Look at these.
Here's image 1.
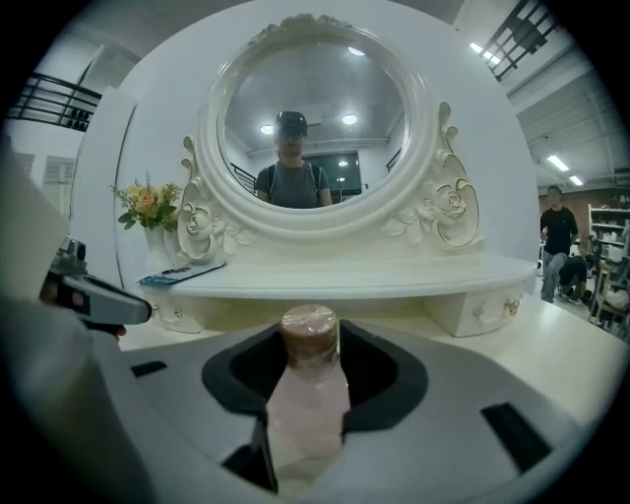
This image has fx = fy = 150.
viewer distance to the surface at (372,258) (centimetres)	24.3
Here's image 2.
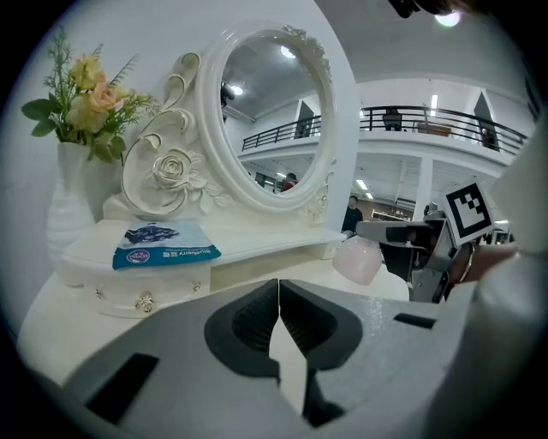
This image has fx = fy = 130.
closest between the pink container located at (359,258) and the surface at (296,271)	pink container located at (359,258)
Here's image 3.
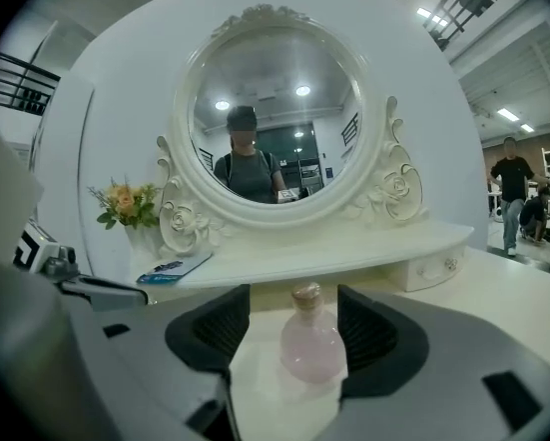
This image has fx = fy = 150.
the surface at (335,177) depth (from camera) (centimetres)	29.8
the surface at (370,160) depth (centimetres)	26.2
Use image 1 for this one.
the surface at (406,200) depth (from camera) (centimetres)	21.7
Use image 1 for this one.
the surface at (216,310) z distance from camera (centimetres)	22.4
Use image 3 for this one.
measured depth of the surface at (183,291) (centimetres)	23.4
